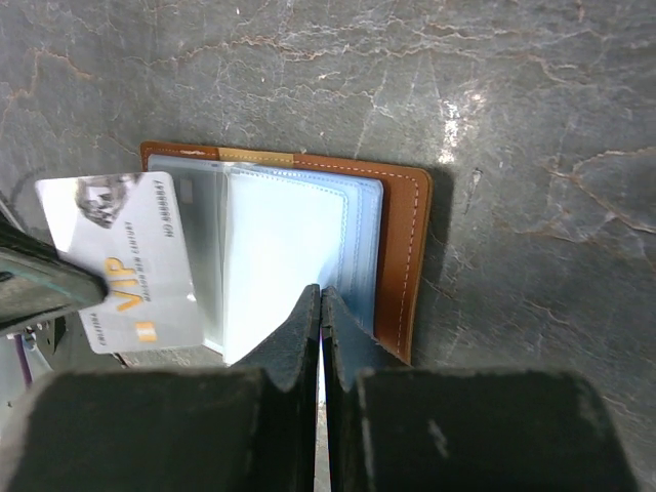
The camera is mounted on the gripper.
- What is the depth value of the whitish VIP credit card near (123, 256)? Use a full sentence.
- The whitish VIP credit card near (123, 256) is at a depth of 17.4 cm.
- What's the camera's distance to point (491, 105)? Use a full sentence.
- The z-distance from the camera to point (491, 105) is 11.1 cm.
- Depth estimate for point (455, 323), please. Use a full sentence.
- Point (455, 323) lies at roughly 13.1 cm from the camera.
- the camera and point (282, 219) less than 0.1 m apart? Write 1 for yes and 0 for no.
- 0
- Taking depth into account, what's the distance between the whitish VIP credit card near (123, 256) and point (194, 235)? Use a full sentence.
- distance from the whitish VIP credit card near (123, 256) to point (194, 235) is roughly 3.3 cm
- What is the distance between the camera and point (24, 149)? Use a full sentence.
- Relative to the camera, point (24, 149) sits at a depth of 32.8 cm.
